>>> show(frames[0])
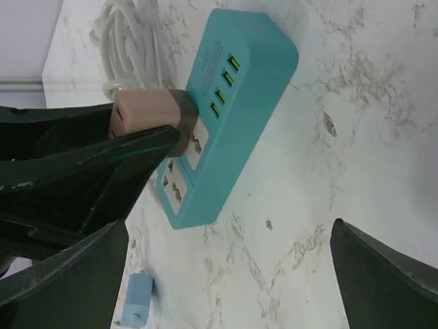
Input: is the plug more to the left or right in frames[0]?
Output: left
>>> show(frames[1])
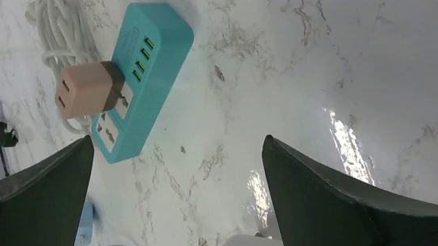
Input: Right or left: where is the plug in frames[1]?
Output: left
